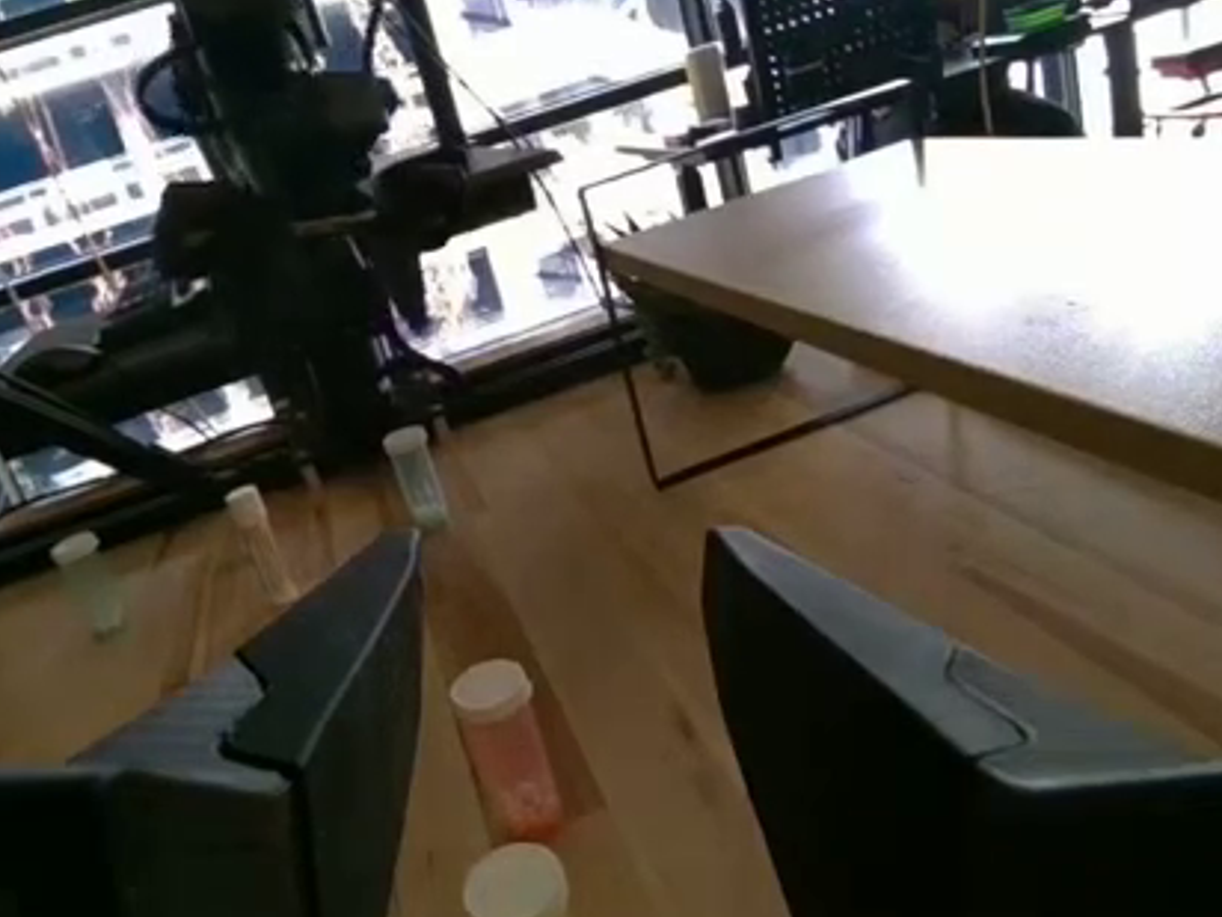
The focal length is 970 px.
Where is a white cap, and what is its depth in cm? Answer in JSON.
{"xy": [517, 876], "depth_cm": 24.4}
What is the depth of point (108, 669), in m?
0.550
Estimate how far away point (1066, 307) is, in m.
0.261
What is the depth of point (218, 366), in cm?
107.7
